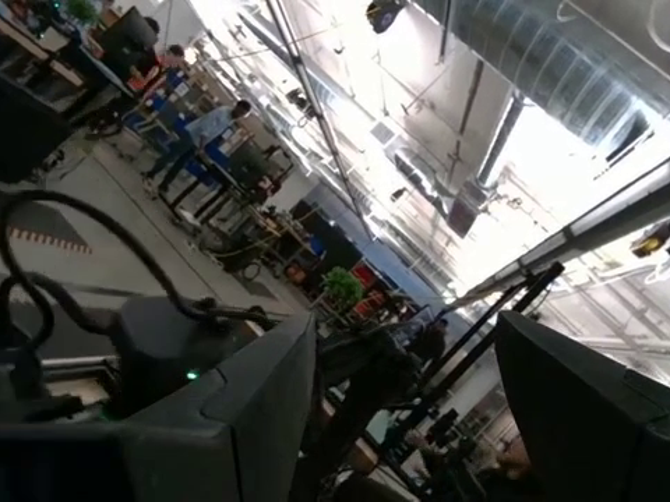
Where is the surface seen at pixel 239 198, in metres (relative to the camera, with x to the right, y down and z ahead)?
(-1.124, -0.621, 5.486)

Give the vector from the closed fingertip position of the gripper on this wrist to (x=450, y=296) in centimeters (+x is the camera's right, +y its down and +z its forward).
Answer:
(130.8, 50.1, 500.8)

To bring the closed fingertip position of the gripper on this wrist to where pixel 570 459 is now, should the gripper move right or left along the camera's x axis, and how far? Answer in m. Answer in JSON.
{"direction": "right", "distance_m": 0.021}

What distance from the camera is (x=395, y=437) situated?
1.845 meters

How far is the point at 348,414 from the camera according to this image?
1.895 feet

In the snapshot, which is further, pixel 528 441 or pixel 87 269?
pixel 87 269

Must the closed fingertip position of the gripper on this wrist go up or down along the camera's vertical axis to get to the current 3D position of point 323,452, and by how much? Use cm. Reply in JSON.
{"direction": "down", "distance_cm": 24.9}

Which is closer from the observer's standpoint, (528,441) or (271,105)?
(528,441)

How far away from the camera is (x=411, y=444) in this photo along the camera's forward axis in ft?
6.441

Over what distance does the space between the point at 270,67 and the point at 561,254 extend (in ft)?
13.478

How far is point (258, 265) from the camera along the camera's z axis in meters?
5.580

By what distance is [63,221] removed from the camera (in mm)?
3493

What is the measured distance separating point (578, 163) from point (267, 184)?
3589mm

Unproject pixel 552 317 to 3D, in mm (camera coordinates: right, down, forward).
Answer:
(2341, 715, 4697)

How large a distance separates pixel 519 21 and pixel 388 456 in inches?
82.47

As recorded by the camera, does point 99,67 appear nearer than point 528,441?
No

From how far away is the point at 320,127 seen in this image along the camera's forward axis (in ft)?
17.699

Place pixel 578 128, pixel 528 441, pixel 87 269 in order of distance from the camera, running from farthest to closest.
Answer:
pixel 87 269 → pixel 578 128 → pixel 528 441

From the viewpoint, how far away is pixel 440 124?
4.247m

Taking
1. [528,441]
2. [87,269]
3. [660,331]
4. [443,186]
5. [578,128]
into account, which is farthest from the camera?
[443,186]

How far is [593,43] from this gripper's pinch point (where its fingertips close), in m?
2.429

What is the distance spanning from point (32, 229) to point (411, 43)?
306.1cm

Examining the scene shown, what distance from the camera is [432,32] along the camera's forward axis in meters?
3.336

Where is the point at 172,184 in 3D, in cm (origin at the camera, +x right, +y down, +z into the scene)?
(-191.3, -78.4, 551.6)

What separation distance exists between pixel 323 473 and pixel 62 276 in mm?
2757

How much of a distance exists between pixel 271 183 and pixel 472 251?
249.3cm

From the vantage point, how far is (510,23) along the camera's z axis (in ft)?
7.119
